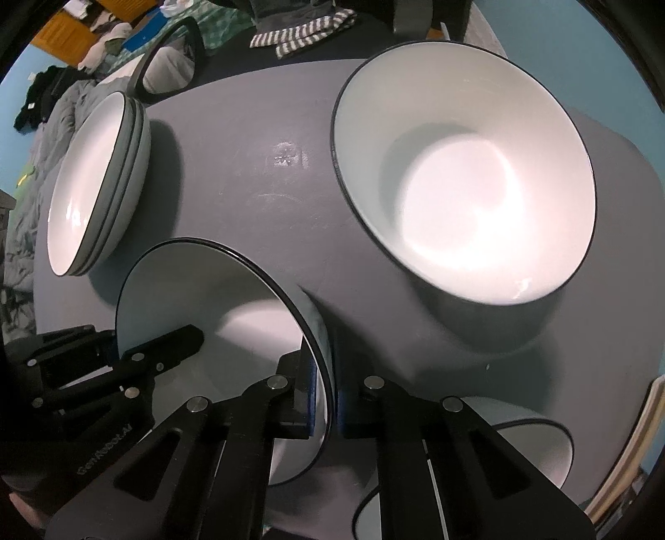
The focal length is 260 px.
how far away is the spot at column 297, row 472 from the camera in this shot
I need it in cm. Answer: 8.3 centimetres
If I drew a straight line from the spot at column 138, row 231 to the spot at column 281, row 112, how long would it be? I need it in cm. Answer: 14.8 centimetres
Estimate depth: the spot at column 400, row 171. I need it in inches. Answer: 4.7 inches
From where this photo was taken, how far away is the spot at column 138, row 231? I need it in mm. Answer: 173 millimetres
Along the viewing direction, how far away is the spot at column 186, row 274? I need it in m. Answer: 0.111 metres
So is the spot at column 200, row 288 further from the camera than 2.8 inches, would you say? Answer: Yes
